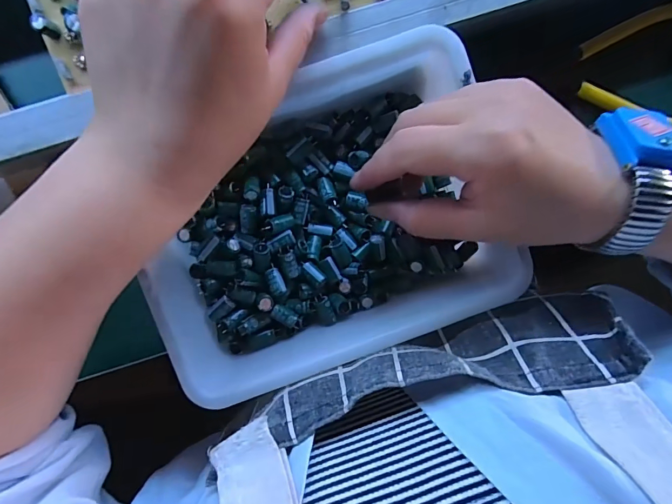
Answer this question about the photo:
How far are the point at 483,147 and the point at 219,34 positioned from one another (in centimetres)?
11.1

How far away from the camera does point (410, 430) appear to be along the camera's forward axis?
0.194 m

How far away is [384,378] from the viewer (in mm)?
195

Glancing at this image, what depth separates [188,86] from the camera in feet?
0.509

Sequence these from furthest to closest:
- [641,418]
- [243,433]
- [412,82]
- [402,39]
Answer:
[412,82] > [402,39] > [243,433] > [641,418]

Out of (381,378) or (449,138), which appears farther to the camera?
(381,378)

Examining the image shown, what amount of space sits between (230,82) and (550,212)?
14.8 centimetres

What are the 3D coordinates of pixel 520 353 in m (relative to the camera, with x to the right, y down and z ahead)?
(0.094, 0.051, 0.205)

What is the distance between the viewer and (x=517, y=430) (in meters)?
0.170

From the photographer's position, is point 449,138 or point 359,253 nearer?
point 449,138

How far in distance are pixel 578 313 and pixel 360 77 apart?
0.593 feet

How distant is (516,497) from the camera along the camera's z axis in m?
0.155

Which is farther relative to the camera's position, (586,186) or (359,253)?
(359,253)

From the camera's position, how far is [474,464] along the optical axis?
0.557ft

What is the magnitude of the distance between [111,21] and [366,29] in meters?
0.133

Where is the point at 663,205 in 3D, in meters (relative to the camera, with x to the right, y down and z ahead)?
(0.145, -0.020, 0.178)

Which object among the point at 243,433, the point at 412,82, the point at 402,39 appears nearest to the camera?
the point at 243,433

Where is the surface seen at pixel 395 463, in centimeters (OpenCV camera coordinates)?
(2.7, 9.7, 18.5)

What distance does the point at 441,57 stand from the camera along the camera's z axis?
222 mm

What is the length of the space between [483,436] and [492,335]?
2.40 inches

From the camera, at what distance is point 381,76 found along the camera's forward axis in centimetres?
23.6

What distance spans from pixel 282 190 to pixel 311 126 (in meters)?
0.043

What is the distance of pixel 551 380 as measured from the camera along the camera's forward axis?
18.5cm
